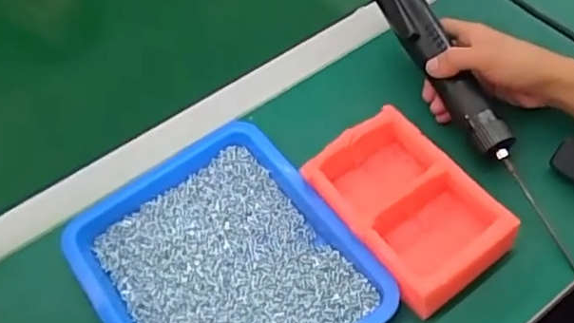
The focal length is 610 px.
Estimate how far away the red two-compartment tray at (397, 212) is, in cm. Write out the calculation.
Edge pixels: (351, 127), (477, 279)
Actual size: about 14.8 cm
Size in the image = sqrt((477 - 351)^2 + (279 - 127)^2) = 197 px
Depth = focal length * actual size / size in the image = 610 * 14.8 / 197 = 45.8 cm
